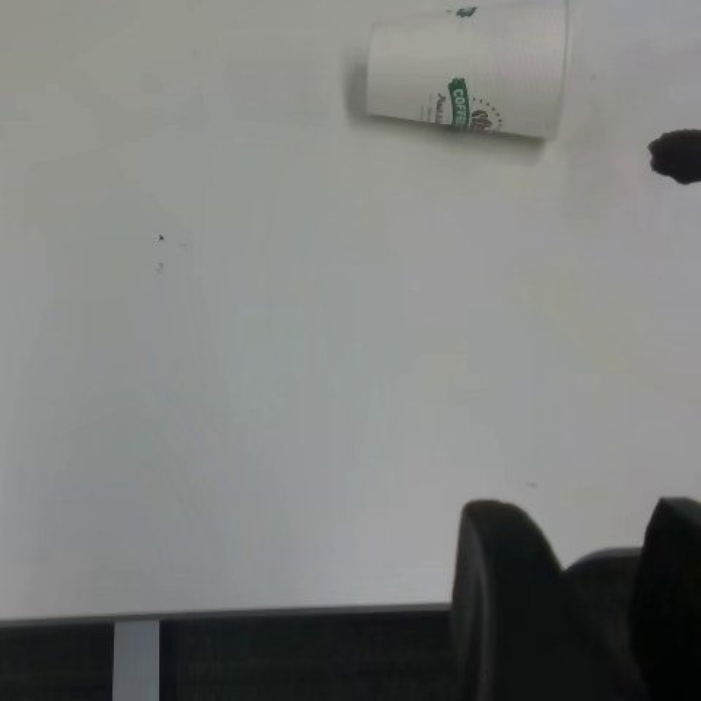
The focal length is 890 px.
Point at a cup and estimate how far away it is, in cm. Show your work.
Location: (468, 70)
Endpoints: (367, 70), (564, 70)
Apparent size = 564 - 367 = 197 px
Actual size ~ 11.5 cm
Distance = focal length * actual size / apparent size = 890 * 11.5 / 197 = 52.0 cm
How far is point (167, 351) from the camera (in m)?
0.510
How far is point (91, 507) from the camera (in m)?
0.467
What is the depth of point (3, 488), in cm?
47.2
